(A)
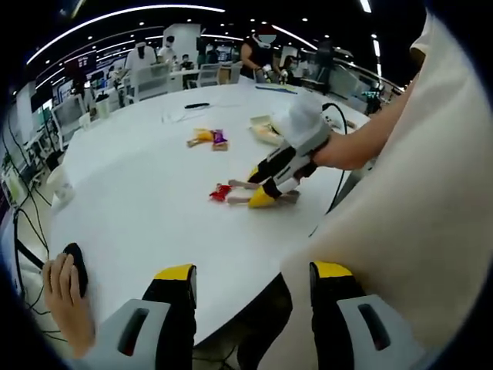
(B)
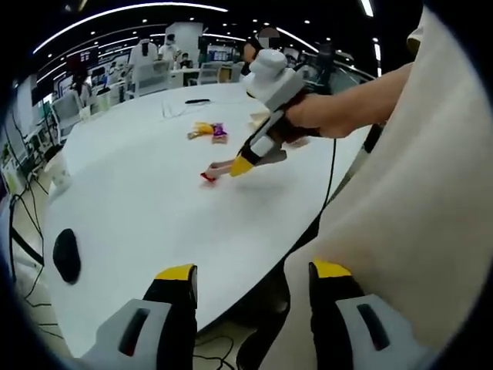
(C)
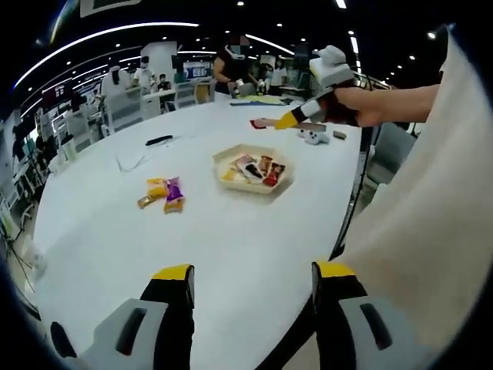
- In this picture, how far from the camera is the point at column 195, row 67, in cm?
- approx. 402.7 centimeters
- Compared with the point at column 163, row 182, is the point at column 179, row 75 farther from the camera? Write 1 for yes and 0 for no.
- 1
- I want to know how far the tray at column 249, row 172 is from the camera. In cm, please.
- approx. 40.6 centimeters
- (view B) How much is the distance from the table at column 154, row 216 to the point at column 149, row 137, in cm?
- approx. 29.5 centimeters
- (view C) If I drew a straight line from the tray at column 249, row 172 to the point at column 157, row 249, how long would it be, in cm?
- approx. 27.3 centimeters
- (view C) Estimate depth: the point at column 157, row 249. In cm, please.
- approx. 24.3 centimeters
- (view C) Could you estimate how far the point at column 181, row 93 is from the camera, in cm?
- approx. 235.2 centimeters
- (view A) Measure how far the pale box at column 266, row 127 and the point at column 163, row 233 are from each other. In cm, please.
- approx. 44.4 centimeters
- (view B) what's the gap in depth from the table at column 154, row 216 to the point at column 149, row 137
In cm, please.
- approx. 17.0 centimeters
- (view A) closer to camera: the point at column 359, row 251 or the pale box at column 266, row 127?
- the point at column 359, row 251
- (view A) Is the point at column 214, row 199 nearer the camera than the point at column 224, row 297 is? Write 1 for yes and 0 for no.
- 0
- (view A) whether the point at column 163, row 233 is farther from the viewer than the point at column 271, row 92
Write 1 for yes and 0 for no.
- 0
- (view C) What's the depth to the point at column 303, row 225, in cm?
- approx. 31.1 centimeters
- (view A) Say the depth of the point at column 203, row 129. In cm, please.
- approx. 47.5 centimeters
